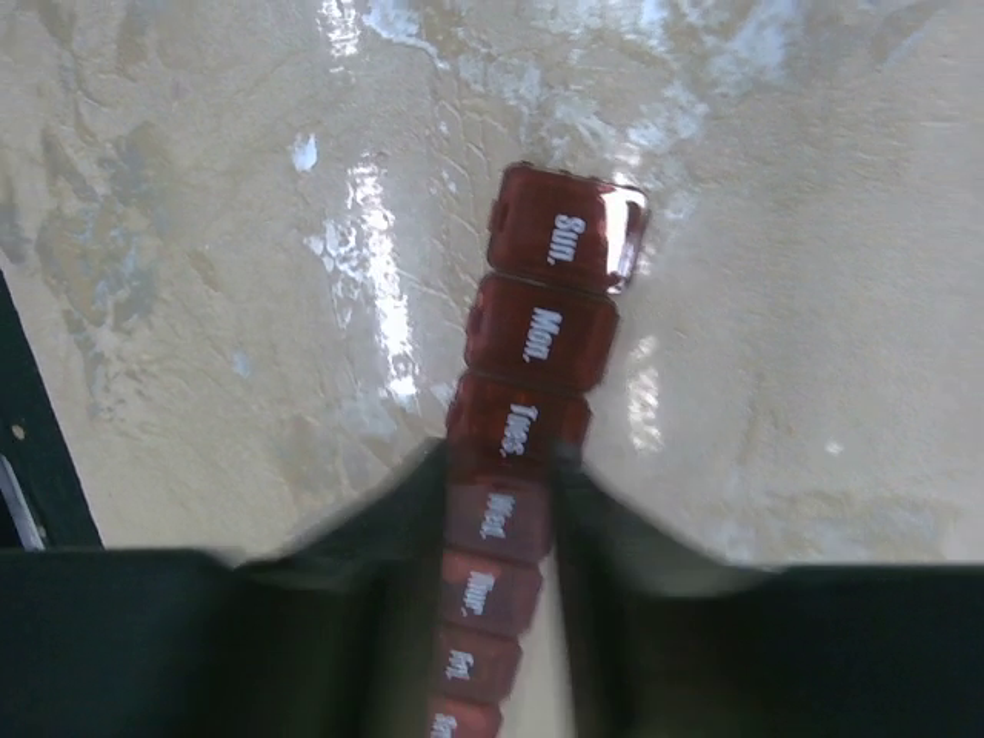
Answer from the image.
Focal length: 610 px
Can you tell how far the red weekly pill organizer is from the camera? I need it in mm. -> 162 millimetres
